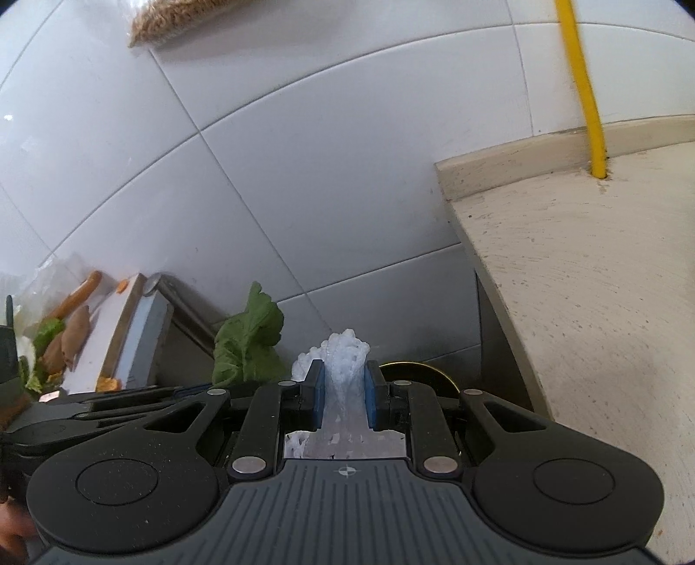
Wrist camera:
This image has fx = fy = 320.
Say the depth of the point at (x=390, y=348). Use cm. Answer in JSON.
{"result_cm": 52.6}
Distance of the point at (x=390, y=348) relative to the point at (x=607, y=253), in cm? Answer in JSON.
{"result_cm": 37.5}
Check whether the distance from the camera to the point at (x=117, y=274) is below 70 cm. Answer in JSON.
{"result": true}
